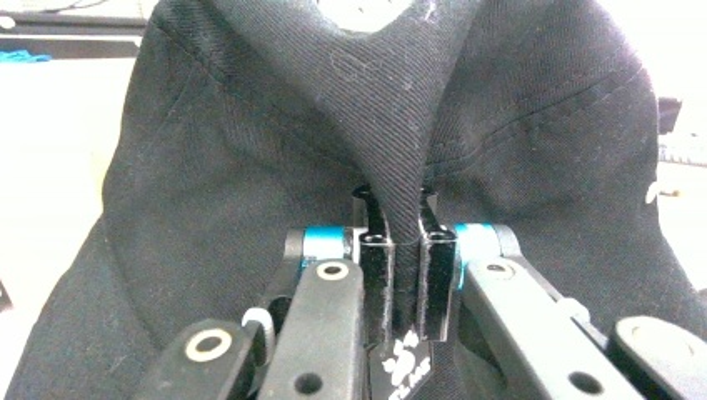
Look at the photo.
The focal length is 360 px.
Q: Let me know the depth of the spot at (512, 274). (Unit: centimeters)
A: 7.2 cm
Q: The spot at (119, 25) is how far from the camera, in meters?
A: 0.785 m
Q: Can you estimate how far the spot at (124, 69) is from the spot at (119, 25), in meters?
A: 0.813 m
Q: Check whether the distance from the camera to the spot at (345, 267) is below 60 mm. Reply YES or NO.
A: NO
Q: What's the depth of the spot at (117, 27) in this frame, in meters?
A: 0.785 m
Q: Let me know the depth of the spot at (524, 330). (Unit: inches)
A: 2.3 in
